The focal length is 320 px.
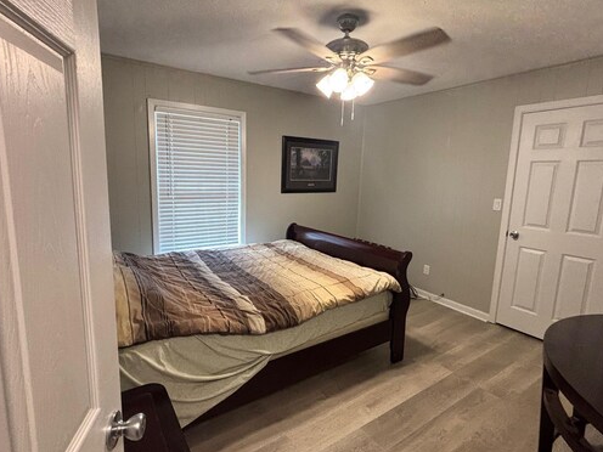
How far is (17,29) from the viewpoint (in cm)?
43

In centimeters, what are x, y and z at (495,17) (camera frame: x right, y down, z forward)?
(118, -127, 199)

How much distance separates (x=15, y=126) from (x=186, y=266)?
2.36 meters

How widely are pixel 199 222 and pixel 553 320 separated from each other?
3.49 m

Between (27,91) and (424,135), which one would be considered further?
(424,135)

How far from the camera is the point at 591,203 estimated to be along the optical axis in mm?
2654

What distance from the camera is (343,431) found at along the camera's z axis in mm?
1878

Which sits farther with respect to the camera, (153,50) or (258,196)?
(258,196)

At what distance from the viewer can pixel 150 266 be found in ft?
8.37

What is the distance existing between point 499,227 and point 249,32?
9.39 feet

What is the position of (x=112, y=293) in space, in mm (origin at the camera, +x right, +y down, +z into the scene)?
(-445, 159, 758)

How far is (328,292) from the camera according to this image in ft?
7.20

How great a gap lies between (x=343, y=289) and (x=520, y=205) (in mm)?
2025

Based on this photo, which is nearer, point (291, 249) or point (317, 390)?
point (317, 390)

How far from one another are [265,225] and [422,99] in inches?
92.3

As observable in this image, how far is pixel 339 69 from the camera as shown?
205 centimetres

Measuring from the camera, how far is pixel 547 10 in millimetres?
1888

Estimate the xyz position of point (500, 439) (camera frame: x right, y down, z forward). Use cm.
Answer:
(112, 120, 185)

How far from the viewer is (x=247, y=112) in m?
3.55

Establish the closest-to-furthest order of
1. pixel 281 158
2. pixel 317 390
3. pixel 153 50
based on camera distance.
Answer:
pixel 317 390
pixel 153 50
pixel 281 158

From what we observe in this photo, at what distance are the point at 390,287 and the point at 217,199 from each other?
82.0 inches

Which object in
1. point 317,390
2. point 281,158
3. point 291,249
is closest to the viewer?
point 317,390

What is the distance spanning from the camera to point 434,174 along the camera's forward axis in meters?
3.75
